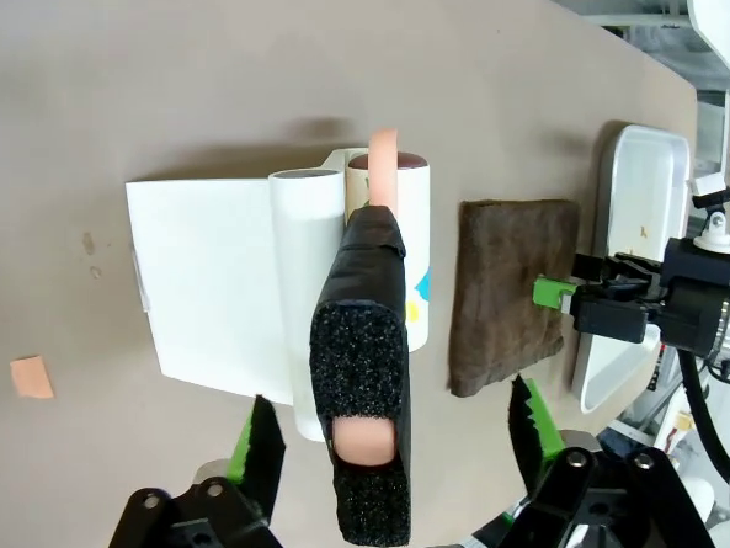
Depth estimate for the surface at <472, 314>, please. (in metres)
Around 0.34 metres
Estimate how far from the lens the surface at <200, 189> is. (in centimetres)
Around 17 centimetres
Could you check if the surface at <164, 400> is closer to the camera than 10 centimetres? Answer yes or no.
No
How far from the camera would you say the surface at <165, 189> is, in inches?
Around 7 inches
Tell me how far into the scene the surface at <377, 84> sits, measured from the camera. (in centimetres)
Around 25 centimetres
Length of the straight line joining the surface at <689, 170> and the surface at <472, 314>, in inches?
Around 22 inches
